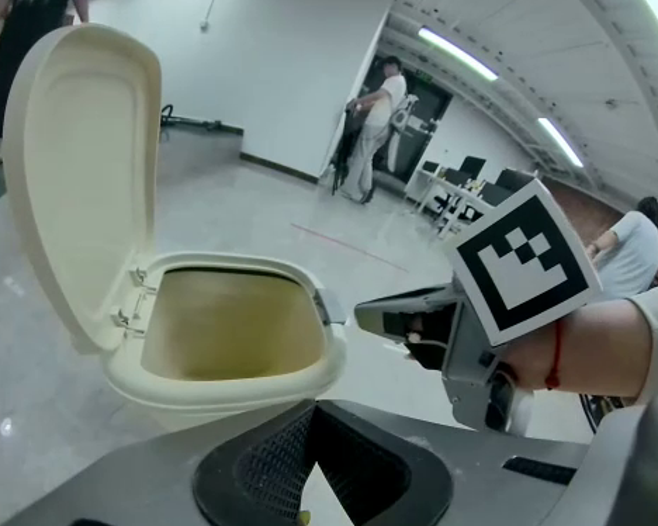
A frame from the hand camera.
Compare the depth of point [243, 294] and point [300, 116]. Which is farther? -> point [300, 116]
Range to point [430, 380]? Report lengths in millimetres. -> 744 mm
Camera distance of point [248, 311]? Report lengths in millimetres. -> 345 mm
